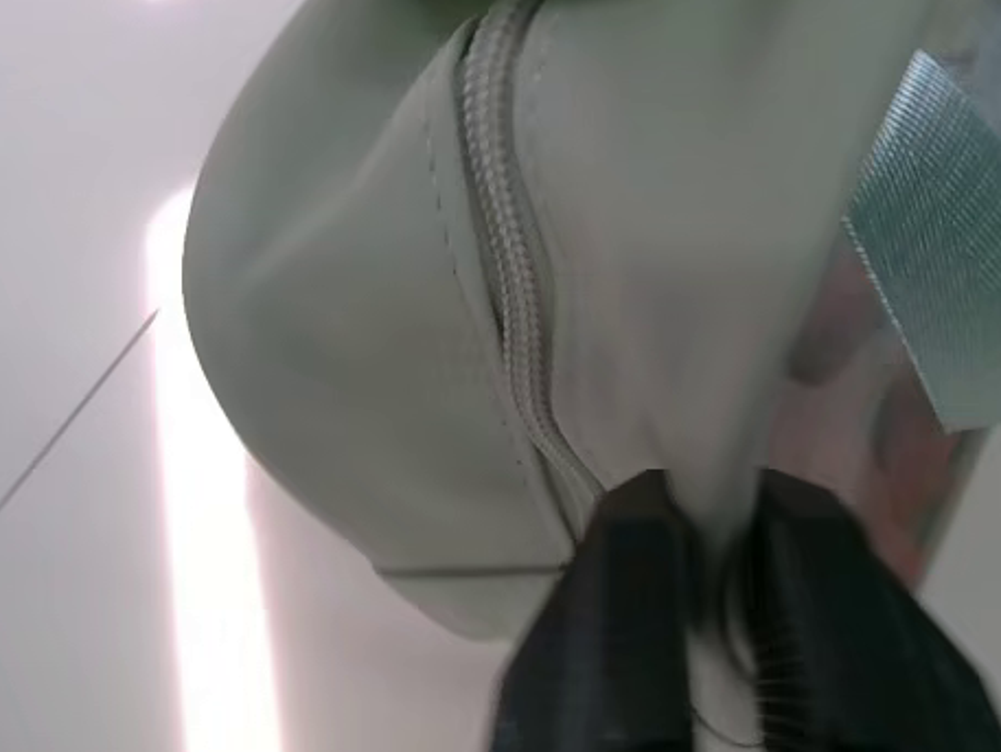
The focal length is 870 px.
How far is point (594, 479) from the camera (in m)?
0.11
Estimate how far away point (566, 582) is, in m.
0.07
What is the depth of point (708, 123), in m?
0.09
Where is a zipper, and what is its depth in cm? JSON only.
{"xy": [513, 248], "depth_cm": 10.0}
